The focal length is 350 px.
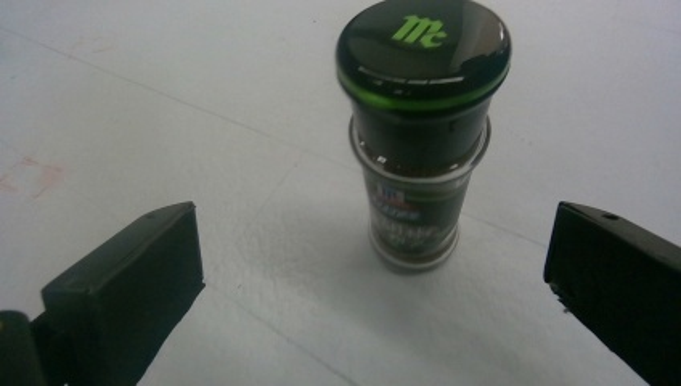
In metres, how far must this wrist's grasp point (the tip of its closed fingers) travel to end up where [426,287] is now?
0.066

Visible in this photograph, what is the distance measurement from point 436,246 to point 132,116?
0.240 metres

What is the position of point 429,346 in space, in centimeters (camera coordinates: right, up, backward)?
(3.8, -6.5, -14.6)

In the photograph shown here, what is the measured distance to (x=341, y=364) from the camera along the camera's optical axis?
14.8 centimetres

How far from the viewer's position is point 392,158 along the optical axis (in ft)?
0.318

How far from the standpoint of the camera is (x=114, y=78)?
29.0 centimetres

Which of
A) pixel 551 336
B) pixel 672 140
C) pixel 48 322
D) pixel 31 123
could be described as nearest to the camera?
pixel 48 322

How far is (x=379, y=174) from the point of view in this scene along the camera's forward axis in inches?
4.10

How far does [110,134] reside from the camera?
253 mm

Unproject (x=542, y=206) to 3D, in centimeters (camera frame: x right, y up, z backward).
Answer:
(9.9, -0.7, -17.0)

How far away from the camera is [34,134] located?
26.8 cm

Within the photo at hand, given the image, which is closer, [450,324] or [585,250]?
[585,250]

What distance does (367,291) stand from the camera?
16.2 centimetres

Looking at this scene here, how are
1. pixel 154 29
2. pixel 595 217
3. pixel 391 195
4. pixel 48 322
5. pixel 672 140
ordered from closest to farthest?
pixel 48 322
pixel 595 217
pixel 391 195
pixel 672 140
pixel 154 29

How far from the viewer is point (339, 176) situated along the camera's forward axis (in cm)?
20.0

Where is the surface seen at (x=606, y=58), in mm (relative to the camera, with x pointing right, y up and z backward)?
(165, 83, -215)

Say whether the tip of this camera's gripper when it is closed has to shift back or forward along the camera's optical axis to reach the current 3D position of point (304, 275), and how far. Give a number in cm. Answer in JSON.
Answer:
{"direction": "forward", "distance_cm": 5.9}

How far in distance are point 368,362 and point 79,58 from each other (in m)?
0.359

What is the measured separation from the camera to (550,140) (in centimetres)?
18.9

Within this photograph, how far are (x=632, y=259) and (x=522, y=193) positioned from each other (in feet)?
0.375

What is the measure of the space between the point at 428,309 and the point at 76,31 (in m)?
0.414

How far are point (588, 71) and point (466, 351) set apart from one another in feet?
0.605

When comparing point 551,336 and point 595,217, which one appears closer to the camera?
point 595,217

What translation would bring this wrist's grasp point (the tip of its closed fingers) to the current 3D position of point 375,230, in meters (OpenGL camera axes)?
(0.007, -0.010, -0.042)

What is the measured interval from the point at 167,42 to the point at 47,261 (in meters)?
0.202

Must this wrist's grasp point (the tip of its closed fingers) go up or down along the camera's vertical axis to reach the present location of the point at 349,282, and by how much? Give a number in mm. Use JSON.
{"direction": "down", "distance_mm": 36}

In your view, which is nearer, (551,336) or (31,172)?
(551,336)
